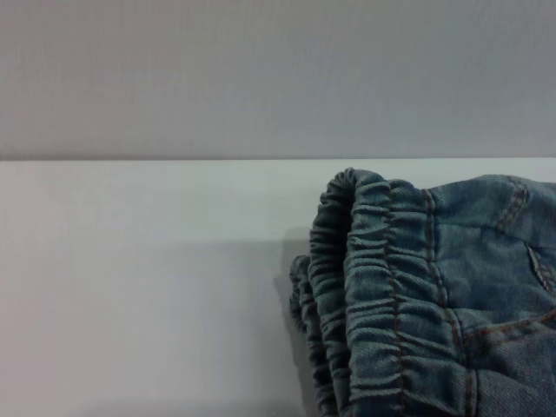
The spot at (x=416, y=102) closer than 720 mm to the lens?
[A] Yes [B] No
[A] Yes

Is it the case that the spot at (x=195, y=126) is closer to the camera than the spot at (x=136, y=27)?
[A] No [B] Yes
[A] No

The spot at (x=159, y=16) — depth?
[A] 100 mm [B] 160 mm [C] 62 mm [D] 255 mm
[D] 255 mm

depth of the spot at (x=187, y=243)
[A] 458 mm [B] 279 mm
[B] 279 mm

